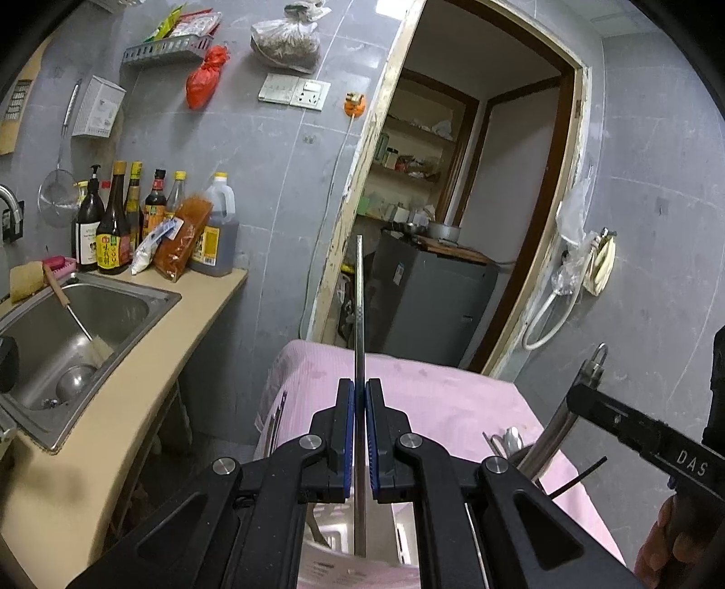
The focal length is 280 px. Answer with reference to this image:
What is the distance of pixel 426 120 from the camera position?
166.9 centimetres

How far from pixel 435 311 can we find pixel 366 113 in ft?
2.966

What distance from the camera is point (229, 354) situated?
80.4 centimetres

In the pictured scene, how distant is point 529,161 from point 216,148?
1.393 metres

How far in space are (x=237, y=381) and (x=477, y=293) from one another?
43.63 inches

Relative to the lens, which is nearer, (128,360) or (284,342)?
(128,360)

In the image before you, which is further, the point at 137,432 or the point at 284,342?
the point at 284,342

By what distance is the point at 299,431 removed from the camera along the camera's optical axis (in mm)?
300

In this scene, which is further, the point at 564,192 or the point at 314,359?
the point at 564,192

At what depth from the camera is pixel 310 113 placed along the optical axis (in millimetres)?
550

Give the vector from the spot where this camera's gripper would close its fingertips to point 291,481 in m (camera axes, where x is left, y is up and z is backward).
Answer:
(0.017, -0.008, 0.069)

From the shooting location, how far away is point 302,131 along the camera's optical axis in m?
0.569

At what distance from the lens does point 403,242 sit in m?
1.282

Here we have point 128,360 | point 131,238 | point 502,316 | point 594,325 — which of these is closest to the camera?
point 128,360

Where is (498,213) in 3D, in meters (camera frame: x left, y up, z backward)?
(-0.774, 0.567, -1.333)

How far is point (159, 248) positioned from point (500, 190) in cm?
160.8

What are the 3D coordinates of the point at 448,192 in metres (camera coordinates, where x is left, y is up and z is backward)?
(-0.643, 0.890, -1.795)

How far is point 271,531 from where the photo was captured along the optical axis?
0.045 m

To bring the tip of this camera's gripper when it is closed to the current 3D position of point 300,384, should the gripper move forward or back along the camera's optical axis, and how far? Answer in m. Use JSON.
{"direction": "forward", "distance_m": 0.246}

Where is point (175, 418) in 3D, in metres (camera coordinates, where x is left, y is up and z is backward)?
(0.620, -0.346, -0.748)

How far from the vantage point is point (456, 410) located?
422 millimetres

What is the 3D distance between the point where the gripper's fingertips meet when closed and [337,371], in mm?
290

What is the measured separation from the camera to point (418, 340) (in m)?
1.306

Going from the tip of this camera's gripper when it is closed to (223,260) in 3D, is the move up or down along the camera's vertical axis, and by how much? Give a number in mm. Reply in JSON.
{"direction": "up", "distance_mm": 168}

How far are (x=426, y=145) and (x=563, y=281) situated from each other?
1585 mm

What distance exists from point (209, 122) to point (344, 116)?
35.1 cm

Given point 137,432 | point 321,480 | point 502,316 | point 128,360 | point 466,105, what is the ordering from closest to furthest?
1. point 321,480
2. point 137,432
3. point 128,360
4. point 502,316
5. point 466,105
